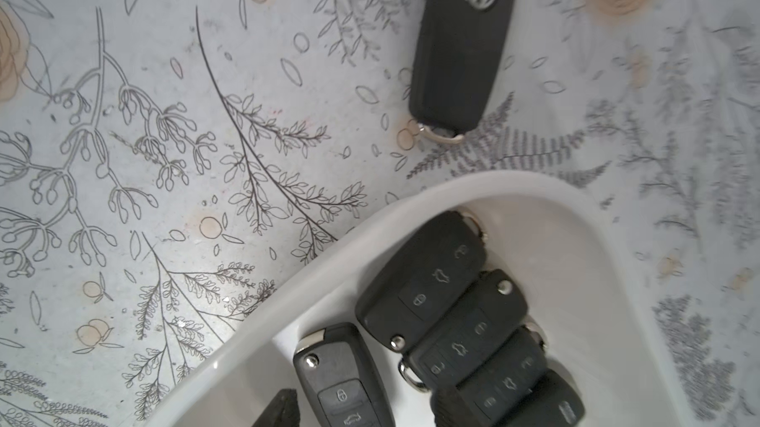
Is the loose key at [460, 55] left or right of the gripper, and by how much (centimetres)?
=> right: 3.8
Is the car key at [344, 389] left or right of the gripper, and by how much (centimetres)?
=> left: 0.8
vertical offset of the loose key at [460, 55] from the tool axis in the gripper's frame (centimetres)?
=> up: 9.8
